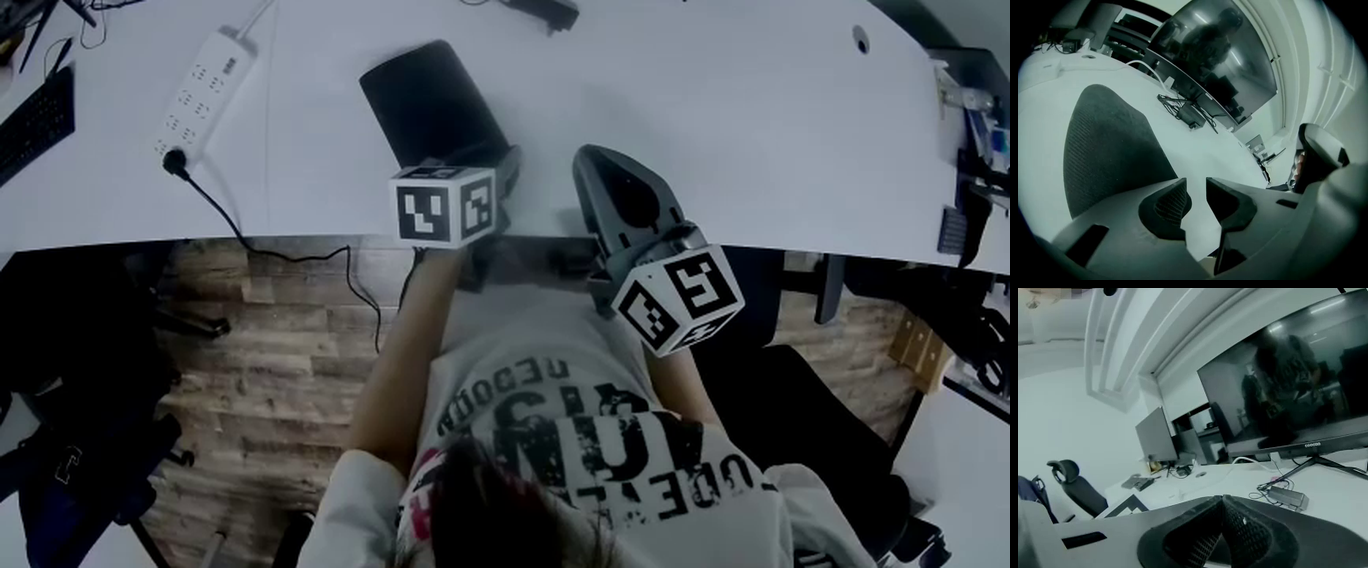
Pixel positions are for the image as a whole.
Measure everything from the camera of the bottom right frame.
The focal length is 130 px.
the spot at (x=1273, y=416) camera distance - 33.2cm
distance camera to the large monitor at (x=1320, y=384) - 21.8cm
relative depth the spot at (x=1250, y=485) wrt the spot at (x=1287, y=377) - 14.0cm
